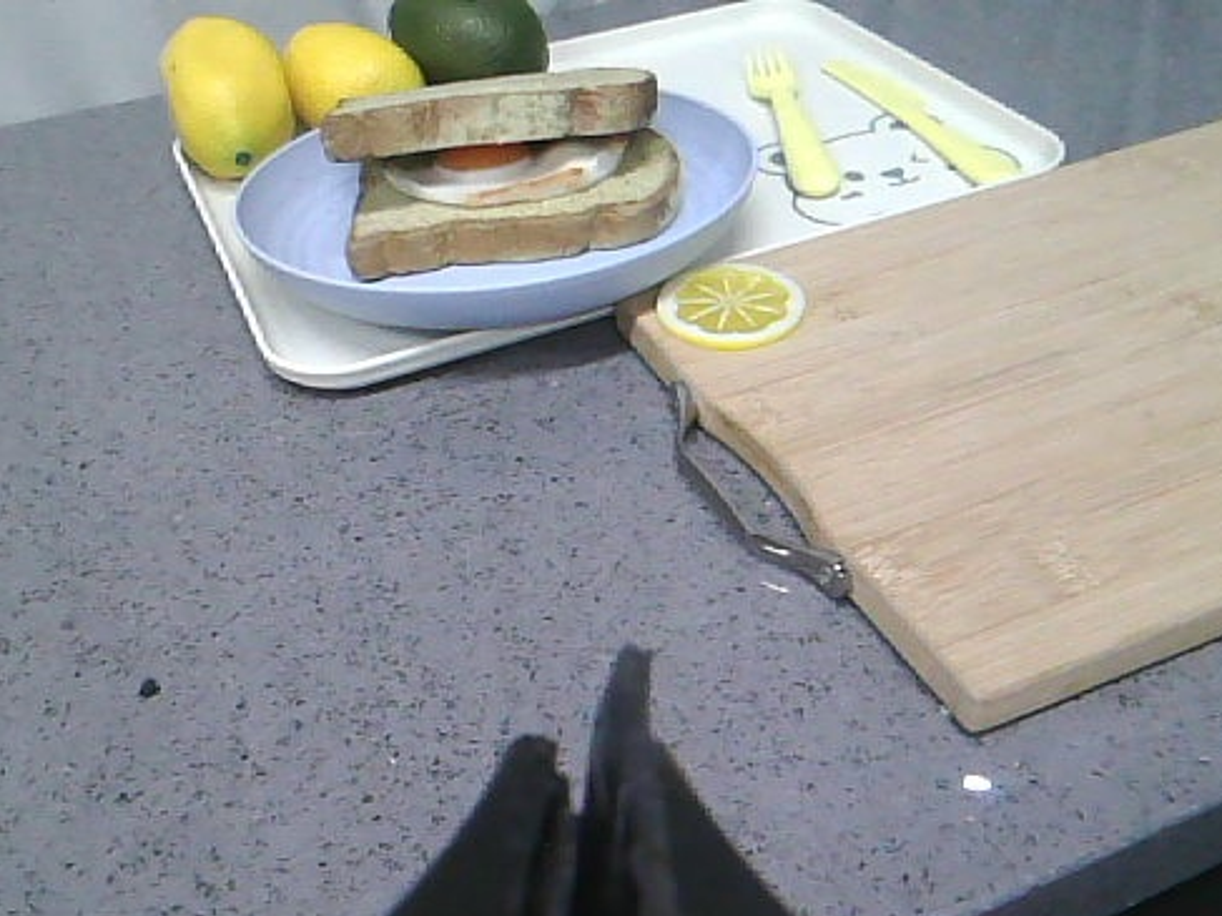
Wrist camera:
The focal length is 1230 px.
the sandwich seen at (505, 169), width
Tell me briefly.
The span of the sandwich seen at (505, 169) from edge to edge is 71 mm.
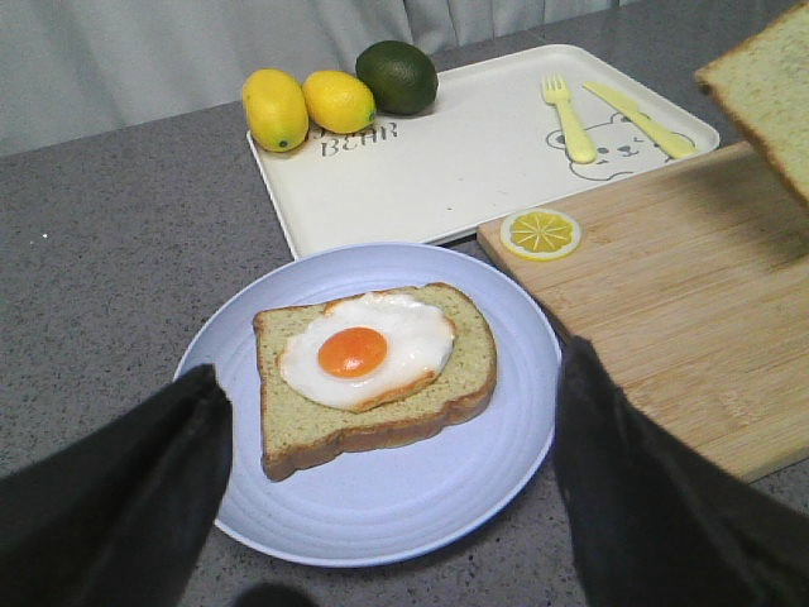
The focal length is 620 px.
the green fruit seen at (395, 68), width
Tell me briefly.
The span of the green fruit seen at (395, 68) from edge to edge is 63 mm.
